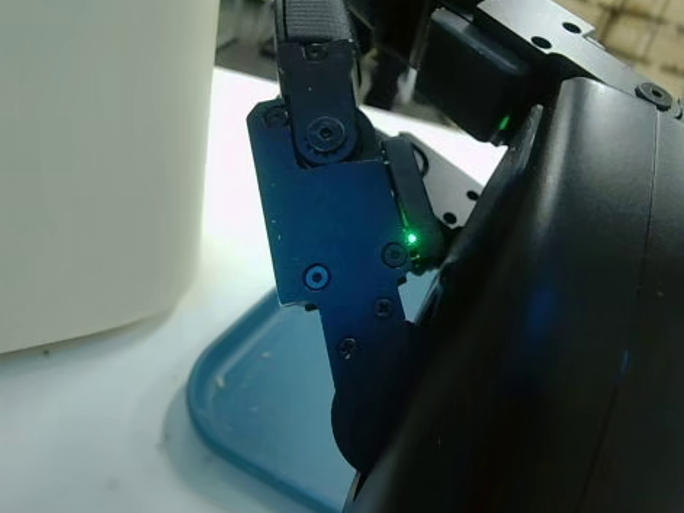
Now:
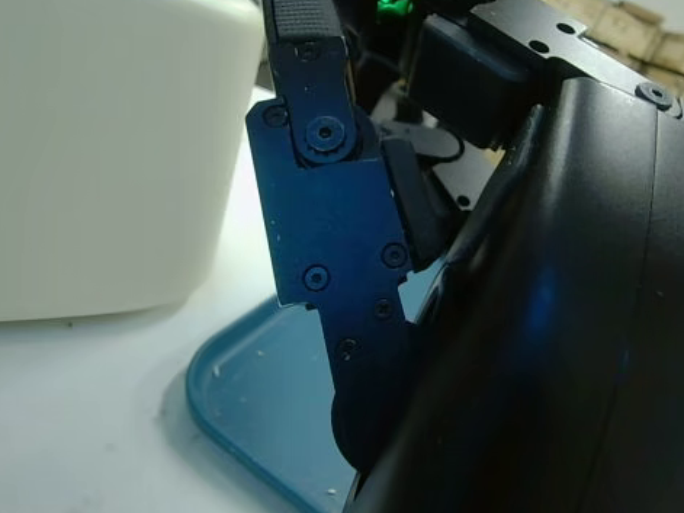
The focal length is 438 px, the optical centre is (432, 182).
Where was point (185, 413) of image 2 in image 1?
[191, 434]
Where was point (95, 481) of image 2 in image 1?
out of view
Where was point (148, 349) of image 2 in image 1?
[140, 367]
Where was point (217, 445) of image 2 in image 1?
[232, 463]
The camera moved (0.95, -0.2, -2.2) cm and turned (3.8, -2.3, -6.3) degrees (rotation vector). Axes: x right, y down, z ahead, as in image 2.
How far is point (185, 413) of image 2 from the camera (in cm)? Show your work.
In image 1: (191, 434)
Lens distortion: small
Corrected for the turn = (191, 434) rotated by (-3.8, 2.3, 6.3) degrees = (177, 440)
Shift in y = 440 − 413 = 27 px
Pixels from centre = 440 − 182 = 258 px
Depth = (focal length × move down − pixels from centre × move ahead) / shift = (438 × (-0.2) − 258 × (-2.2)) / 27 = (-87.6 − (-567.6)) / 27 = 480 / 27 = 17.8 cm
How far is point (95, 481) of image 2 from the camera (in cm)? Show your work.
In image 1: out of view, so can't triangulate
Depth ≈ 15.5 cm
